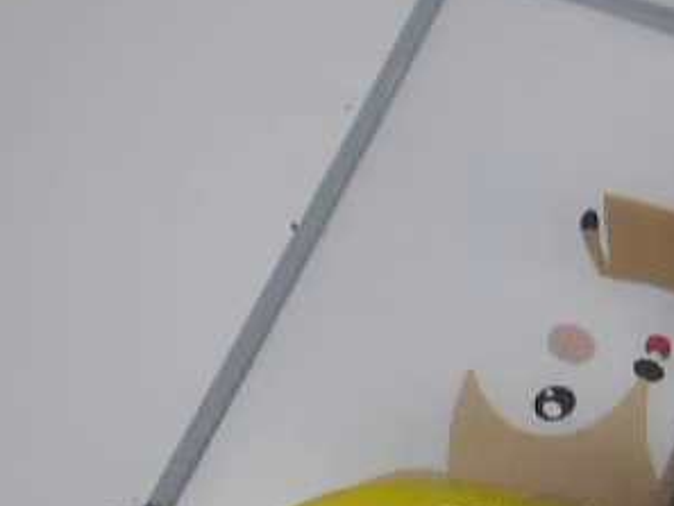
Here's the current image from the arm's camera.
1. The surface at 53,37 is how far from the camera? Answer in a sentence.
From the lens, the surface at 53,37 is about 36.4 cm away.
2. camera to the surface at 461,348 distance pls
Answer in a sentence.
The surface at 461,348 lies at roughly 29.7 cm from the camera.
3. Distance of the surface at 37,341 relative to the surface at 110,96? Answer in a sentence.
In the real scene, the surface at 110,96 and the surface at 37,341 are separated by 7.9 cm, point to point.
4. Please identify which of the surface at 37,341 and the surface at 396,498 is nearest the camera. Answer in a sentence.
Of the surface at 37,341 and the surface at 396,498, the lower depth value goes to the surface at 396,498.
